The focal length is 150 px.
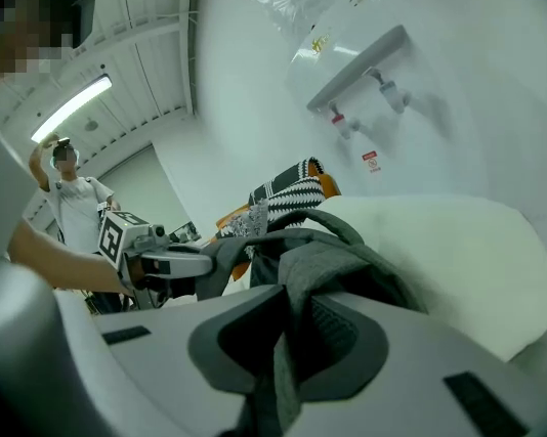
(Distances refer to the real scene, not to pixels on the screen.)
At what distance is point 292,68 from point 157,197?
137.31 inches

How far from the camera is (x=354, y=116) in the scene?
0.242m

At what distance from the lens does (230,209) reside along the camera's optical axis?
9.781 feet

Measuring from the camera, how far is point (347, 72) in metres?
0.180

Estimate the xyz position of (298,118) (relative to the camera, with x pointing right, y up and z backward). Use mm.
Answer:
(132, 568, -764)

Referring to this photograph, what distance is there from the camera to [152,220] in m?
2.760

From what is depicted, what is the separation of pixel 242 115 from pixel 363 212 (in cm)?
148.2

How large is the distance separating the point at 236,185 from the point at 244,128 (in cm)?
148.6

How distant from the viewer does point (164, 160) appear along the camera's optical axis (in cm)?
265.3

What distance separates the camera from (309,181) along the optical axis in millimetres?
751

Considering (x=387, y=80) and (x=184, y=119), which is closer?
(x=387, y=80)

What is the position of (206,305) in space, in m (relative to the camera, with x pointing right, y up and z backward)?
(-0.037, -0.046, -0.075)

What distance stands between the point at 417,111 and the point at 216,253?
1.247 feet

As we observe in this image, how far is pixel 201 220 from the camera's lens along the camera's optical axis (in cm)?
290.9

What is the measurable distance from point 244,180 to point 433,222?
2279mm

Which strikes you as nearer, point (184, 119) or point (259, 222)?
point (259, 222)

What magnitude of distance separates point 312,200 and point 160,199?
3272 millimetres

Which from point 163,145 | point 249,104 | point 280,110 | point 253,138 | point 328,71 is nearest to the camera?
point 328,71

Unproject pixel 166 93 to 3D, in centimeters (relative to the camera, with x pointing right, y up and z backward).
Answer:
(-199.9, 219.2, -202.1)

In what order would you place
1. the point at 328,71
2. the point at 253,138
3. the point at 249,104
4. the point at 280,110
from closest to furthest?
the point at 328,71 → the point at 280,110 → the point at 249,104 → the point at 253,138

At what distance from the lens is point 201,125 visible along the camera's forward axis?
280.3cm

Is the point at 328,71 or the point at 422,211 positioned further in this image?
the point at 328,71

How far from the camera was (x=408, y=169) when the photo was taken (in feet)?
0.704
